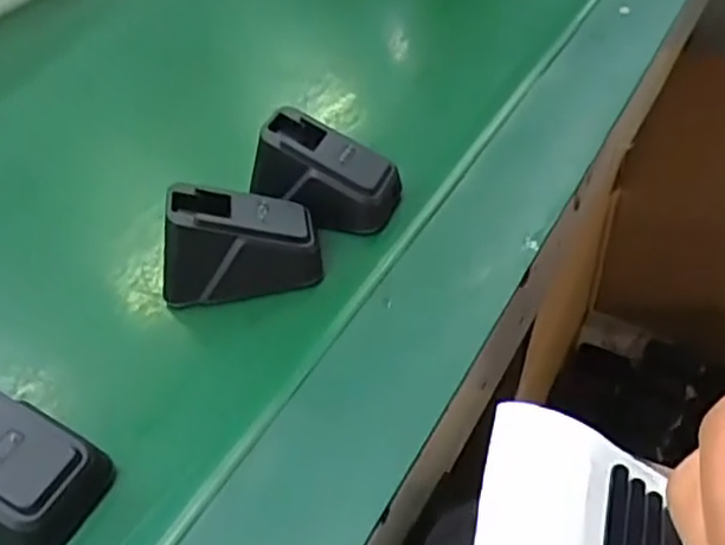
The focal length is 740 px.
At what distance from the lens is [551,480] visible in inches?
9.39

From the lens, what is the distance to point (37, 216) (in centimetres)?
197.6

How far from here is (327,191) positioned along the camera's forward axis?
34.1 centimetres

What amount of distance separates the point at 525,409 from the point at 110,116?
1.82 metres

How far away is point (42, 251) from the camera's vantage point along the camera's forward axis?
2.04 metres

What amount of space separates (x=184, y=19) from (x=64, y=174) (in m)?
0.56

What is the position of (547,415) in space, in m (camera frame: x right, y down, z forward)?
(0.063, 0.048, 0.251)

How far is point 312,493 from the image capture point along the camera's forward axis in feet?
0.81

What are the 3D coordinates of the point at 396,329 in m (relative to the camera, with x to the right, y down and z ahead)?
(0.014, 0.023, 0.303)

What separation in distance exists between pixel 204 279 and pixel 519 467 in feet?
0.50

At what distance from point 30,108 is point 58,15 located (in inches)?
11.16

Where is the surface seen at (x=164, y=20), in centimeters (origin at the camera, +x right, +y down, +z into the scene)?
(-43.9, -55.7, 164.4)

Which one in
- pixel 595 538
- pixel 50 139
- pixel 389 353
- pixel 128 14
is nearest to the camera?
pixel 595 538

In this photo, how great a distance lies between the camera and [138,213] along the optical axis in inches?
80.44

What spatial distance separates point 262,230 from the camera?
0.31 meters

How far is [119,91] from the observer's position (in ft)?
5.97

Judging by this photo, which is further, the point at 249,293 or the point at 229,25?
the point at 229,25

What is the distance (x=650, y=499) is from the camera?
25.4 centimetres

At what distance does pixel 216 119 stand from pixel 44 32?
443 mm

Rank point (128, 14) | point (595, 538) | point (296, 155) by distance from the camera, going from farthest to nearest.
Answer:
point (128, 14) → point (296, 155) → point (595, 538)

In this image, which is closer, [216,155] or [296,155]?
[296,155]

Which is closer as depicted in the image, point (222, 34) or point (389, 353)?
point (389, 353)

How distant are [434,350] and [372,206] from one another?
0.259 ft
